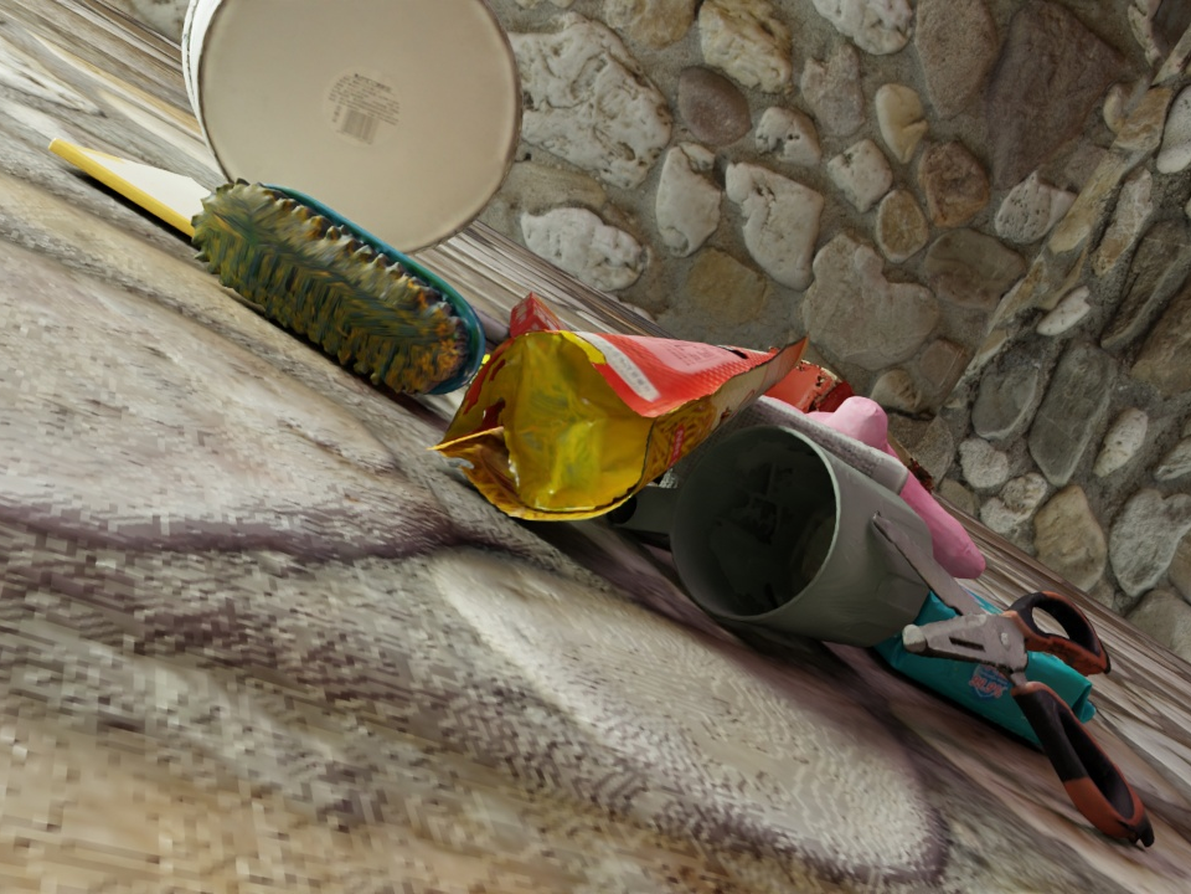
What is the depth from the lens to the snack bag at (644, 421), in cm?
51.8
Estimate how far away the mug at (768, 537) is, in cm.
52.4
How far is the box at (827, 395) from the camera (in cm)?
87.8
